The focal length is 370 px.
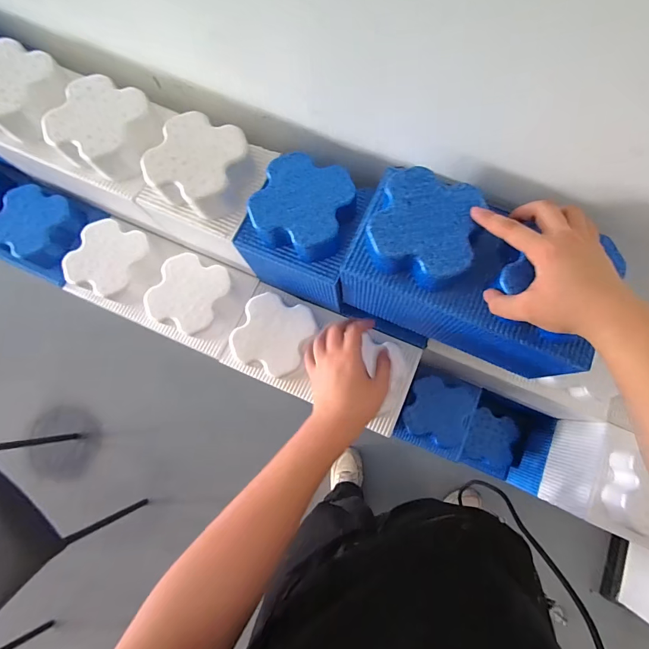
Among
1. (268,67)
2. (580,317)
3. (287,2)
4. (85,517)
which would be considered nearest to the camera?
(580,317)

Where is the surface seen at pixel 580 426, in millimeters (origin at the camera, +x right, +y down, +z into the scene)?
(444, 175, 611)

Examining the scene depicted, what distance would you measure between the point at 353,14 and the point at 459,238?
32.4 cm

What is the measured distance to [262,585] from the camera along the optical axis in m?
0.379

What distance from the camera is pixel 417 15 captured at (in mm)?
441

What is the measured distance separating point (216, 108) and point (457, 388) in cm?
61.5

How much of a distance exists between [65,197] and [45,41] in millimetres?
227

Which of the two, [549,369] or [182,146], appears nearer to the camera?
[549,369]

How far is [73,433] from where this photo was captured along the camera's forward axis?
1.657 m

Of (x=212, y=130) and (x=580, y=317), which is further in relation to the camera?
(x=212, y=130)

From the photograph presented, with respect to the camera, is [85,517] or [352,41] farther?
[85,517]

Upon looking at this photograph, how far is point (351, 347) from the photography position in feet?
1.504

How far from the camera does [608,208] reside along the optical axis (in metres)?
0.490

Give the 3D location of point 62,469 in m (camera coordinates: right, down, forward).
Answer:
(-0.985, 0.546, 1.580)

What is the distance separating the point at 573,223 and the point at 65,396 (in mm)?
1847

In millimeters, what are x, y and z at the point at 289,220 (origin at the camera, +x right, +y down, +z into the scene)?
(-39, -128, 453)

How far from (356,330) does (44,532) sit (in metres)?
1.130

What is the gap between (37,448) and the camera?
158.6 centimetres

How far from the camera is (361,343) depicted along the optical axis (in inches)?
18.33

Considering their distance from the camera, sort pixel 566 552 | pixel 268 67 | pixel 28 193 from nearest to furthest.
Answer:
pixel 268 67
pixel 28 193
pixel 566 552

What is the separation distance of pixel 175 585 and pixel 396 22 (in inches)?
25.78

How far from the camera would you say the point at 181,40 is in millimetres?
480

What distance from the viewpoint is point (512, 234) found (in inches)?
13.41
